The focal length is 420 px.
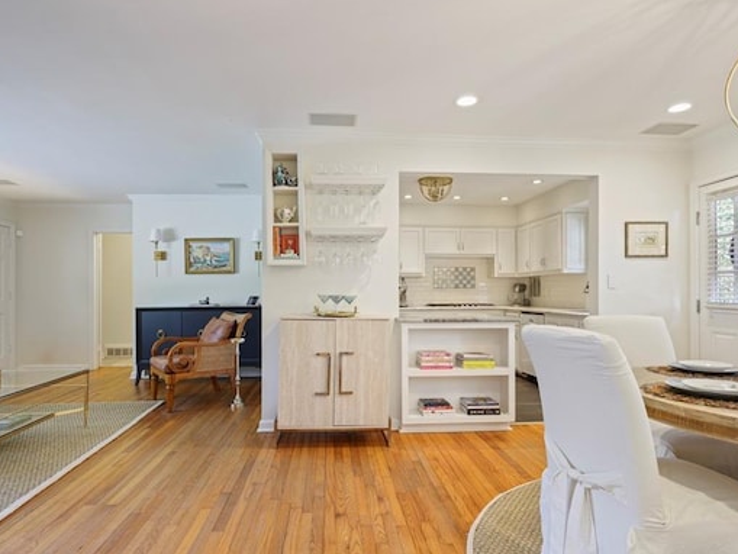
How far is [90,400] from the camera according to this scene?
4212mm

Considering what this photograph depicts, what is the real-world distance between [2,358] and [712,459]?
745cm

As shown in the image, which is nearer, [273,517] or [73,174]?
[273,517]

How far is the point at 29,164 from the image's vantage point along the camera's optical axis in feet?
13.6

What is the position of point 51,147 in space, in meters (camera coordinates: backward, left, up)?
(-3.66, 2.81, 1.14)

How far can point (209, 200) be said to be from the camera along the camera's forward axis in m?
5.67

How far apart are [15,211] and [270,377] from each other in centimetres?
522

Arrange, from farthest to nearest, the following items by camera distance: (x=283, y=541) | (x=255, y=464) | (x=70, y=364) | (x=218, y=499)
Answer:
(x=70, y=364) > (x=255, y=464) > (x=218, y=499) > (x=283, y=541)

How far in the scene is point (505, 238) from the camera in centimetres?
605

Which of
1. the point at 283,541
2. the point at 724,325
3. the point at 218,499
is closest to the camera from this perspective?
the point at 283,541

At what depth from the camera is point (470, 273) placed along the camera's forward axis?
627 cm

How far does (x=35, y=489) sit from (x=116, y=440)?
852mm

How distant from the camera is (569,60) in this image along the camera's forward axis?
92.3 inches

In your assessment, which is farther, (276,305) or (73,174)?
(73,174)

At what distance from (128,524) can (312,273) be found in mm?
2006

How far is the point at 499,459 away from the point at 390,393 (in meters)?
0.93

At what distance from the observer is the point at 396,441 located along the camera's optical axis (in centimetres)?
316

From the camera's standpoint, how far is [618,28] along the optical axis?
2.06m

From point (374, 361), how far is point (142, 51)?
235 cm

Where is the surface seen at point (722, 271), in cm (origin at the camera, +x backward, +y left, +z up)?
(-337, -277, 4)

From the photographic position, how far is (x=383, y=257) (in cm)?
346

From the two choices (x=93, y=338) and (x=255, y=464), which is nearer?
(x=255, y=464)

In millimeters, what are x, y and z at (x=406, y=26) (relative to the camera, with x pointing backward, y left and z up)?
(-2024, -176, 1187)
